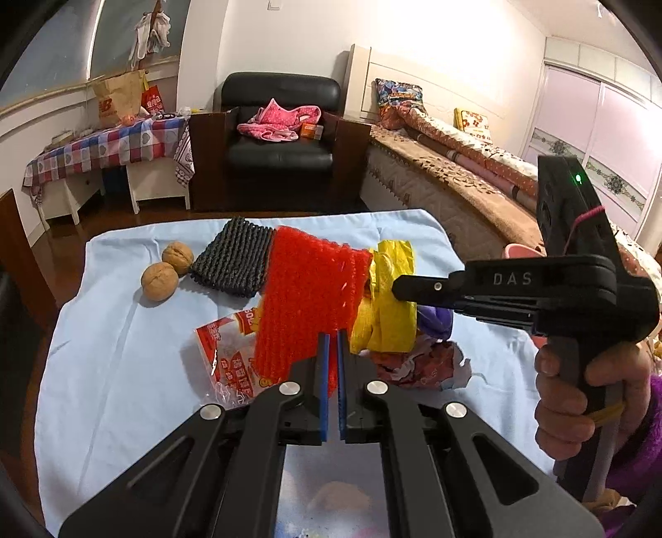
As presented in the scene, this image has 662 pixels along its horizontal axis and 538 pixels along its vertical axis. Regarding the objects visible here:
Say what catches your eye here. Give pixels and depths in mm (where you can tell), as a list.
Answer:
- blue cloth [116,331]
- black foam net [233,260]
- printed wrapper [227,355]: 161 mm
- red foam net [306,289]

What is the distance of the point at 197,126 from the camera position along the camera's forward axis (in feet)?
3.032

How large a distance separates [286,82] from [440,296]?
174.4 cm

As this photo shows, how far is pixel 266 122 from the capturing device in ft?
4.019

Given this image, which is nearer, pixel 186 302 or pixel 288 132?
pixel 186 302

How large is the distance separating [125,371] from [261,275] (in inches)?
6.06

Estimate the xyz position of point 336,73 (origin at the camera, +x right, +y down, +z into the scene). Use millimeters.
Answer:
(30, -1470, 1457)

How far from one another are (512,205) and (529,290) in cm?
76.6

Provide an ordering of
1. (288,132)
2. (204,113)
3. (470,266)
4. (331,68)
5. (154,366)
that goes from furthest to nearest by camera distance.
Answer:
1. (331,68)
2. (288,132)
3. (204,113)
4. (154,366)
5. (470,266)

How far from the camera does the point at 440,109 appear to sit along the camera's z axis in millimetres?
1646

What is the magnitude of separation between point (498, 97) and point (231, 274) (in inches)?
112.63

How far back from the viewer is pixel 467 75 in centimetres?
149.4

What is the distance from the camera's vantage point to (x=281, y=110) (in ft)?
4.103

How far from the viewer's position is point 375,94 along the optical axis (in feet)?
4.918

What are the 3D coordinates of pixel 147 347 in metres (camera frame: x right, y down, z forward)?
(-0.155, 0.063, 0.166)

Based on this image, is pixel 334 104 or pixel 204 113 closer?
pixel 204 113

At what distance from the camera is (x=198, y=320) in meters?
0.200

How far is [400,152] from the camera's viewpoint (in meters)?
0.984
